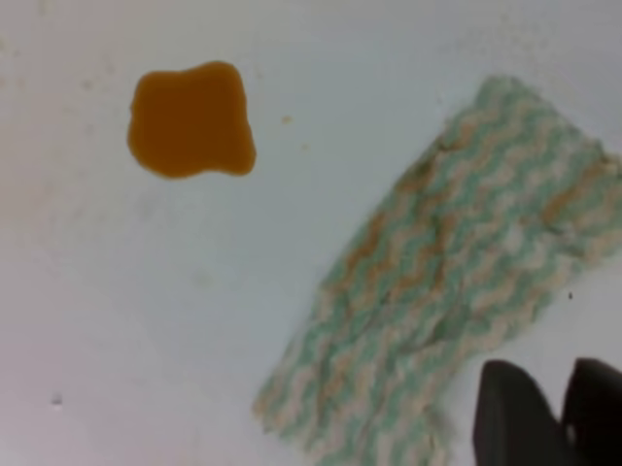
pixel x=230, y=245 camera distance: 296 mm.
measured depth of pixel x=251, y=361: 282 mm.
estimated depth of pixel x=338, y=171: 300 mm.
